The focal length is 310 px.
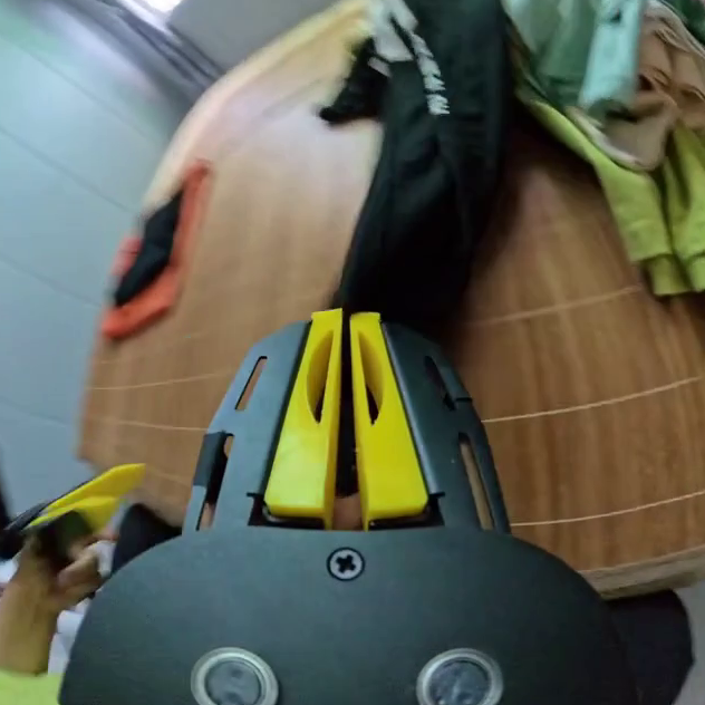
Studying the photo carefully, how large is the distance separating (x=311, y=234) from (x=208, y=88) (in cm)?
233.2

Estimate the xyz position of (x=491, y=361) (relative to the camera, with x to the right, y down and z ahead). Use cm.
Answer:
(9.9, 0.8, 20.9)

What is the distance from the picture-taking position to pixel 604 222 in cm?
18.7

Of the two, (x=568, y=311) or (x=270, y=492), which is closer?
(x=270, y=492)

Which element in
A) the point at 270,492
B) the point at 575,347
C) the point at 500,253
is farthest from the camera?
the point at 500,253

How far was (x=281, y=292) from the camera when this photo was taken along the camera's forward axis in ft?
1.18

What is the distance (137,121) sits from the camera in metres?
1.34

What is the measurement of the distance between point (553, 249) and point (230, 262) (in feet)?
1.41

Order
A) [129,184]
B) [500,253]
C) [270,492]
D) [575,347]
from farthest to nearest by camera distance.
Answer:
[129,184] > [500,253] > [575,347] > [270,492]

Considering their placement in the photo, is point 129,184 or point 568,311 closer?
point 568,311

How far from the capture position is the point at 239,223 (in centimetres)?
47.8

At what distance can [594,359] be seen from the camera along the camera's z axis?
17.1 centimetres

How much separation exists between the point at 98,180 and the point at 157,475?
1.73 m

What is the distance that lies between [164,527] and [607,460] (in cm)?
60.0

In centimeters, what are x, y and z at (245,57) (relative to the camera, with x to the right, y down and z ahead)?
(-74.6, -201.5, 146.2)

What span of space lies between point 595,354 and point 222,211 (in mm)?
615

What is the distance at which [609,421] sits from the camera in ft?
0.51

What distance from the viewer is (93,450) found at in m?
0.58

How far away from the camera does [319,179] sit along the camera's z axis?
394 millimetres

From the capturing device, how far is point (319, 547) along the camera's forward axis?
50 mm

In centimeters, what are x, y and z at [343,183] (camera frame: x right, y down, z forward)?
(-1.2, -21.7, 36.4)

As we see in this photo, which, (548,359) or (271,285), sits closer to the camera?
(548,359)

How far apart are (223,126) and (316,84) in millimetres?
439
